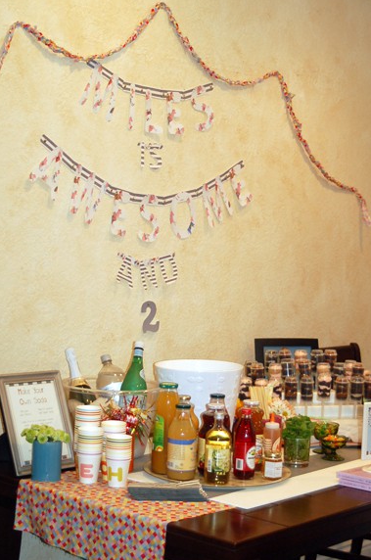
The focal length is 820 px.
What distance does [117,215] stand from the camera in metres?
2.62

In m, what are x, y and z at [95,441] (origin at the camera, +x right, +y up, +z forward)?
(-0.22, -0.39, 2.01)

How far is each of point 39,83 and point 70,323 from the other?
2.34ft

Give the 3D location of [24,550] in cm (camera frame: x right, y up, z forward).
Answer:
(-46, -78, 238)

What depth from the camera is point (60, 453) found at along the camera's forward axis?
6.61 feet

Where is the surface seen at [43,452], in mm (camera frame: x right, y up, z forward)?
(-342, -416, 1995)

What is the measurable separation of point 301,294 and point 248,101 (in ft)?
2.80

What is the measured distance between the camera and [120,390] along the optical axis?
2.28 m

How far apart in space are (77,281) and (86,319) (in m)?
0.12

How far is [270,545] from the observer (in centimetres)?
168

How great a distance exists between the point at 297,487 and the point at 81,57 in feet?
4.56

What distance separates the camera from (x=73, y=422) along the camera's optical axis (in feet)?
7.44

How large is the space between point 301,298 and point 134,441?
4.69 ft

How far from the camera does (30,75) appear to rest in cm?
235

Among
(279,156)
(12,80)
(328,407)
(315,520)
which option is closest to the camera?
(315,520)

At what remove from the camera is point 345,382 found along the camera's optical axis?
281 centimetres

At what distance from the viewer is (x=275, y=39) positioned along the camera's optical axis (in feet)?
10.8

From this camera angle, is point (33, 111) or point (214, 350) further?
point (214, 350)

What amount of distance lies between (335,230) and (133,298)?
1.33 meters

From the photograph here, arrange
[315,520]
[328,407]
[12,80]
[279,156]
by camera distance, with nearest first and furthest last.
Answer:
[315,520], [12,80], [328,407], [279,156]

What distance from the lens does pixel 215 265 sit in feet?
9.90

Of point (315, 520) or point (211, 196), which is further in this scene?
point (211, 196)

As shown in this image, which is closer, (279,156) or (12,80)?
(12,80)
